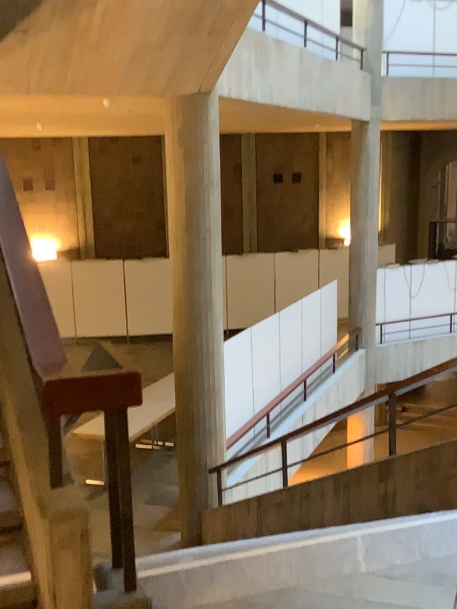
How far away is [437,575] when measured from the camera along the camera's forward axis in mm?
3179

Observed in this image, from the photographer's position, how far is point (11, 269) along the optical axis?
343 cm

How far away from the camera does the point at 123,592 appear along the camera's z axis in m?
2.91

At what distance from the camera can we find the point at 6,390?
129 inches

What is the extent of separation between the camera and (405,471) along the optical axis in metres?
4.84

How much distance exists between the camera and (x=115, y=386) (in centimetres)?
266

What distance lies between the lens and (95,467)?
359 centimetres

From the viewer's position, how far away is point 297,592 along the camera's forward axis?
10.2 feet

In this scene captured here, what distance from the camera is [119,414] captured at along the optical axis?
2.73 metres
